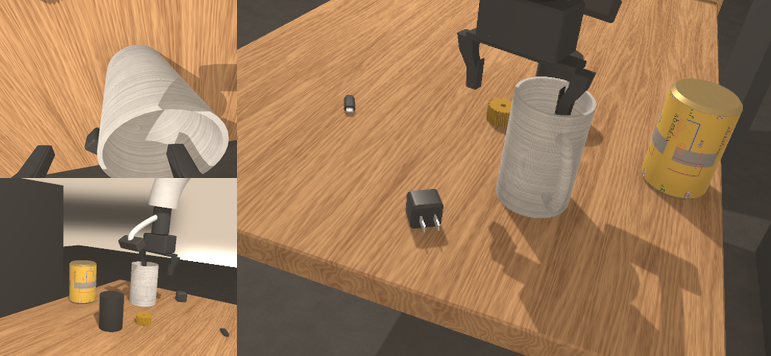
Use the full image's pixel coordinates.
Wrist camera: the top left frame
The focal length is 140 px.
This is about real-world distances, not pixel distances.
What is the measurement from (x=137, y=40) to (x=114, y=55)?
0.030 m

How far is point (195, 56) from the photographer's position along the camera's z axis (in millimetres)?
170

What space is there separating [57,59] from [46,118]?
9.8 cm

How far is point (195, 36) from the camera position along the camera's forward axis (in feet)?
0.519

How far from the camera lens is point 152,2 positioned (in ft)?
0.462

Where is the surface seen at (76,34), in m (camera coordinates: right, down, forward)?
(-0.046, -0.059, 0.155)

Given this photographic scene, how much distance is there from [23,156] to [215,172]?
1760mm

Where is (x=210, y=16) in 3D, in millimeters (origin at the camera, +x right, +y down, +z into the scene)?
(96, -76, 148)

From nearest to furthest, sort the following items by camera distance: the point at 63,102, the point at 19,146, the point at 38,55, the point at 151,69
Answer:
the point at 151,69, the point at 38,55, the point at 63,102, the point at 19,146

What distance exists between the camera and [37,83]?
18.3cm

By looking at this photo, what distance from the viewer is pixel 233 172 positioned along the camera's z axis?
4.626 feet

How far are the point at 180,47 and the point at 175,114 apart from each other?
7.9 cm

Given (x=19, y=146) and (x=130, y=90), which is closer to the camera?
(x=130, y=90)

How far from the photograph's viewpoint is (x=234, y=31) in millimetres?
157

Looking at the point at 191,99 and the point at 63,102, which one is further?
the point at 63,102

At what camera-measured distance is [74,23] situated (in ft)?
0.488

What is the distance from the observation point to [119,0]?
13.9cm
